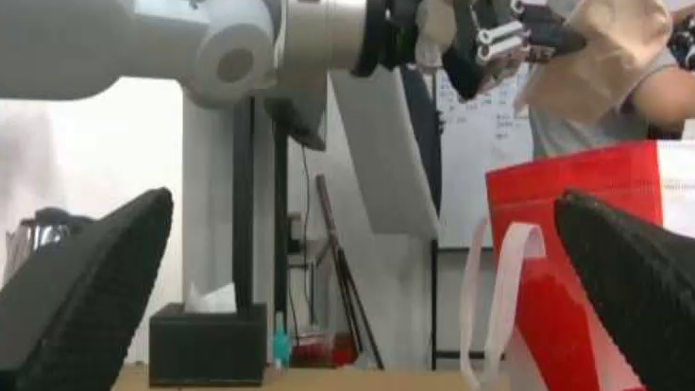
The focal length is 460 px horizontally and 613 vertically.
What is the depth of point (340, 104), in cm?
209.3
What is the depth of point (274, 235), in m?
1.575
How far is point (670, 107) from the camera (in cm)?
94.5
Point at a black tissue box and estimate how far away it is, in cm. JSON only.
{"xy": [198, 349], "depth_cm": 81.7}
